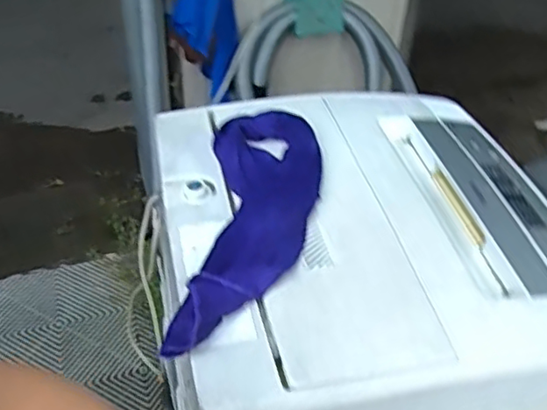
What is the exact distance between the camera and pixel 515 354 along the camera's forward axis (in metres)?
0.621

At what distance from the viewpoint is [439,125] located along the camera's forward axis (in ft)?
2.976

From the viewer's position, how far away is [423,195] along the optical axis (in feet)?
2.603

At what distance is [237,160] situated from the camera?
0.764 metres

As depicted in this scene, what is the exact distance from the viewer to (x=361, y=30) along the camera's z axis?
125.2 cm

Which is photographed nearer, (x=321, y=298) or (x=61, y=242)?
(x=321, y=298)

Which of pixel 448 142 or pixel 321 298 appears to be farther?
pixel 448 142

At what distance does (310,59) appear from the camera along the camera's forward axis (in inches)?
49.82

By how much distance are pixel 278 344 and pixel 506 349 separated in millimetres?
223

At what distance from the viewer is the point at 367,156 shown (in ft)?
2.677

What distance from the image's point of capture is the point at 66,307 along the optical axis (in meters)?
1.686

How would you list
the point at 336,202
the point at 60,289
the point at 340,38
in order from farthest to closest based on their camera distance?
the point at 60,289, the point at 340,38, the point at 336,202

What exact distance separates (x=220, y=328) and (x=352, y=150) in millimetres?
318

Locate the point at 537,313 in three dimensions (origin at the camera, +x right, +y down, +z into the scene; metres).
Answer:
(0.276, 0.112, 0.663)

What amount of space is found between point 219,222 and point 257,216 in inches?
1.72

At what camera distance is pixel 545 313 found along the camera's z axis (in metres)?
0.664

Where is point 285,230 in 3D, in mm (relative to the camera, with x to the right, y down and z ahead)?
(13, 27, 684)

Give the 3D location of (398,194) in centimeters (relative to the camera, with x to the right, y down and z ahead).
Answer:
(15.6, -1.3, 78.0)

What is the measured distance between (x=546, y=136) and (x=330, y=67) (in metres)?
1.386

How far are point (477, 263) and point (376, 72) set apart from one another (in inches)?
26.56

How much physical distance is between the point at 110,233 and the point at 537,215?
130.8 centimetres

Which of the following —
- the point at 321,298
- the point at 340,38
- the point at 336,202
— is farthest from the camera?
the point at 340,38

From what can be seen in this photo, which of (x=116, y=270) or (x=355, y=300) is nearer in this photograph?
(x=355, y=300)
